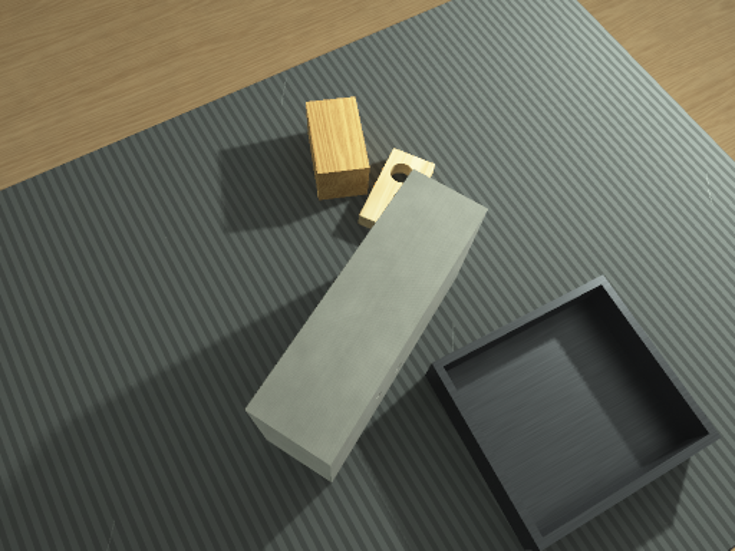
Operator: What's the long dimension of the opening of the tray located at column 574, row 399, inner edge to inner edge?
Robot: 16.5 cm
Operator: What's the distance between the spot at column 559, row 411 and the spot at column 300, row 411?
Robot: 25.1 cm
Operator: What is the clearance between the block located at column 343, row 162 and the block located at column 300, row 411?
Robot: 6.3 cm
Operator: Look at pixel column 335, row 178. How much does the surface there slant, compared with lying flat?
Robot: 88°
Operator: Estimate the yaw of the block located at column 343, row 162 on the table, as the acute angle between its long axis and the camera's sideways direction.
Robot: 80°
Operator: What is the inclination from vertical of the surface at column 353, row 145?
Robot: 90°
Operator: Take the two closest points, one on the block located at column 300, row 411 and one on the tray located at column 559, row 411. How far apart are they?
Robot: 2.1 cm
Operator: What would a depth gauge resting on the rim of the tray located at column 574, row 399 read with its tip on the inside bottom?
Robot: 3.4 cm
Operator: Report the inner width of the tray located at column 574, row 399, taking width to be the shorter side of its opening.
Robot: 14.7 cm
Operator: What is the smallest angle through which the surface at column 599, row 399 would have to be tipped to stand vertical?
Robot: 90°
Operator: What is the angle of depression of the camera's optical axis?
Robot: 66°
